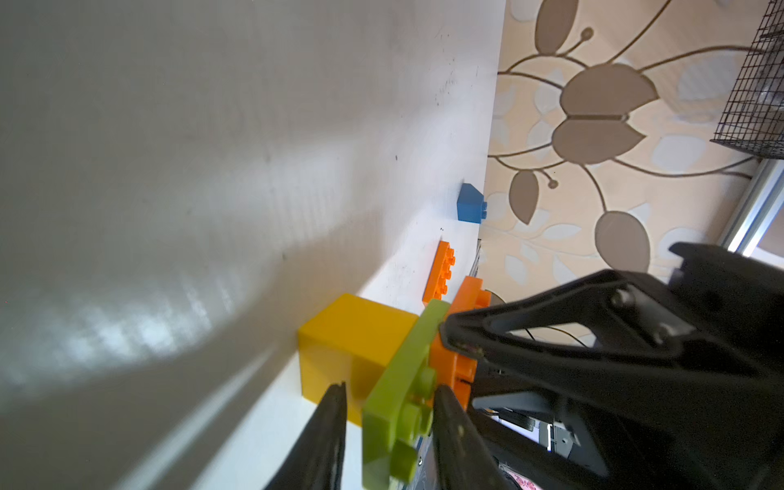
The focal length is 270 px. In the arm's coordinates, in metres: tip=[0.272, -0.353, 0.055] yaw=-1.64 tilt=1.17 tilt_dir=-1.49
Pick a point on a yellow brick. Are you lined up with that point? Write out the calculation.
Yellow brick: pixel (352, 339)
Where the gripper would land if lowered straight down: (321, 372)
Offset right in the picture ≈ 0.002 m
Offset up in the picture ≈ 0.016 m
Picture right, in the arm's axes = (cos(yaw), sin(yaw)) = (cos(-1.64), sin(-1.64)) = (-0.069, -0.998)
Picture up, in the arm's axes = (-sin(yaw), cos(yaw)) = (0.998, -0.069)
Move = offset right · picture right + offset up · picture up = 0.002 · (-0.069, -0.998) + 0.016 · (0.998, -0.069) = (0.016, -0.003) m
Target = tip + move = (0.272, -0.353) + (0.016, -0.003) = (0.288, -0.356) m
Distance to move = √(0.016² + (-0.003)²) = 0.016 m
Lined up (within 0.02 m)? 0.016 < 0.02, so yes
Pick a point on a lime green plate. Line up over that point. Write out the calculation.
Lime green plate: pixel (403, 373)
Where the gripper would land if lowered straight down: (321, 372)
Offset right in the picture ≈ -0.005 m (measured in the arm's xy plane; from this camera angle, the point appears right of the landing spot)
Offset up in the picture ≈ 0.017 m
Picture right, in the arm's axes = (cos(yaw), sin(yaw)) = (cos(-1.64), sin(-1.64)) = (-0.069, -0.998)
Picture up, in the arm's axes = (-sin(yaw), cos(yaw)) = (0.998, -0.069)
Move = offset right · picture right + offset up · picture up = -0.005 · (-0.069, -0.998) + 0.017 · (0.998, -0.069) = (0.017, 0.004) m
Target = tip + move = (0.272, -0.353) + (0.017, 0.004) = (0.289, -0.349) m
Distance to move = √(0.017² + 0.004²) = 0.017 m
Lined up before the move (within 0.02 m)? 0.017 < 0.02, so yes
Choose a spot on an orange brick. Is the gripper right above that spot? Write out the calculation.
Orange brick: pixel (451, 364)
Where the gripper would land if lowered straight down: (321, 372)
Offset right in the picture ≈ 0.011 m
Offset up in the picture ≈ 0.011 m
Picture right, in the arm's axes = (cos(yaw), sin(yaw)) = (cos(-1.64), sin(-1.64)) = (-0.069, -0.998)
Picture up, in the arm's axes = (-sin(yaw), cos(yaw)) = (0.998, -0.069)
Move = offset right · picture right + offset up · picture up = 0.011 · (-0.069, -0.998) + 0.011 · (0.998, -0.069) = (0.010, -0.012) m
Target = tip + move = (0.272, -0.353) + (0.010, -0.012) = (0.282, -0.365) m
Distance to move = √(0.010² + (-0.012)²) = 0.016 m
Lined up (within 0.02 m)? 0.016 < 0.02, so yes
